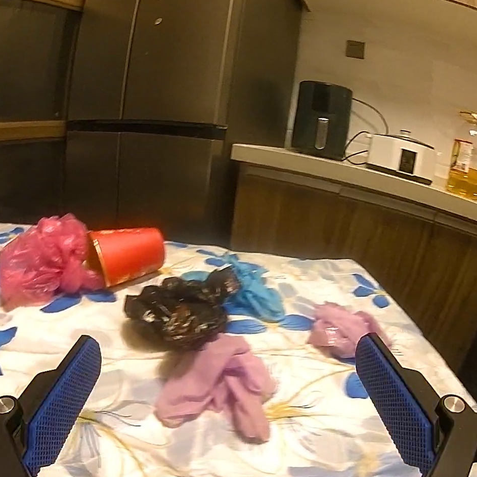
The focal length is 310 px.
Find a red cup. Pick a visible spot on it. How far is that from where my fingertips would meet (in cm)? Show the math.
Where the fingertips would meet: at (227, 335), depth: about 13.1 cm
Red cup: at (128, 254), depth: about 33.3 cm
Ahead = object depth - fingertip depth = 33.3 - 13.1 = 20.2 cm
Right of the fingertips: about -10.9 cm
Down from the fingertips: about -3.4 cm
Straight-line distance = sqrt(ahead^2 + right^2 + down^2) = sqrt(20.2^2 + (-10.9)^2 + (-3.4)^2) = 23.2 cm
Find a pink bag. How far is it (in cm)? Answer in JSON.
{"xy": [42, 262], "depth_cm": 27.9}
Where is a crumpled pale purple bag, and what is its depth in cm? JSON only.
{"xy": [219, 386], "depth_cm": 20.7}
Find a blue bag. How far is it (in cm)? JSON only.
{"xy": [255, 290], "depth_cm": 33.1}
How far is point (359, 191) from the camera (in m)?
0.823
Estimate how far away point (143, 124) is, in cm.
91.4
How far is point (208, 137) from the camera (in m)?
0.842
